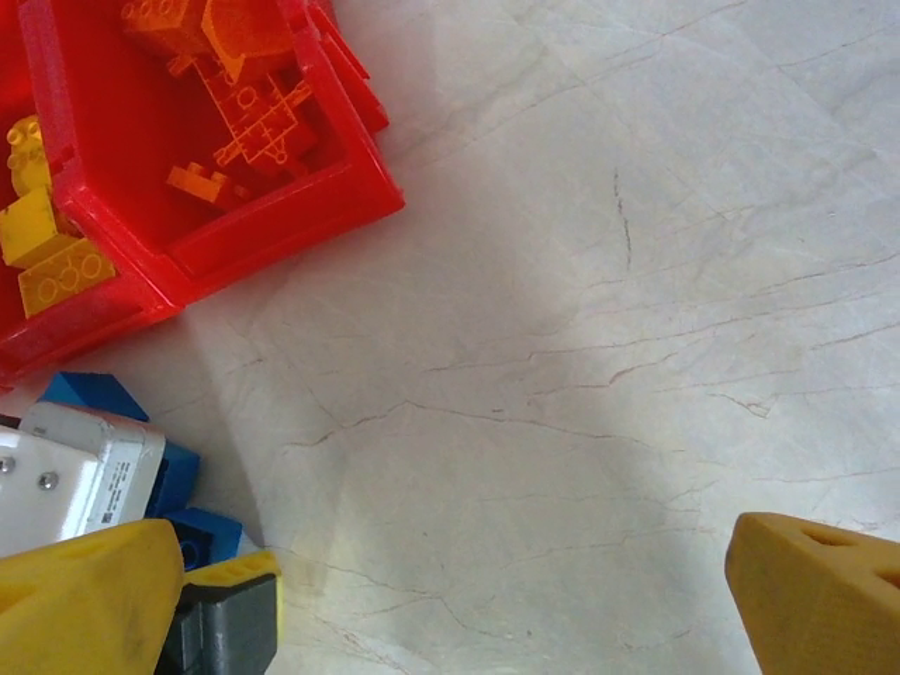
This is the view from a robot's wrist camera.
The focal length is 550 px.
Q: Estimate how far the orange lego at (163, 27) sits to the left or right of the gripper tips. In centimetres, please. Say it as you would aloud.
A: Thirteen centimetres to the left
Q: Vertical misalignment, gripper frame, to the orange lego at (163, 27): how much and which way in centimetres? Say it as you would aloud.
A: Nine centimetres up
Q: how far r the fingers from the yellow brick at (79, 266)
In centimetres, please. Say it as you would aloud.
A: Twenty-eight centimetres
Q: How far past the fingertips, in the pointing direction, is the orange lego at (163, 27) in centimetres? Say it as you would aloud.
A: Twenty-three centimetres
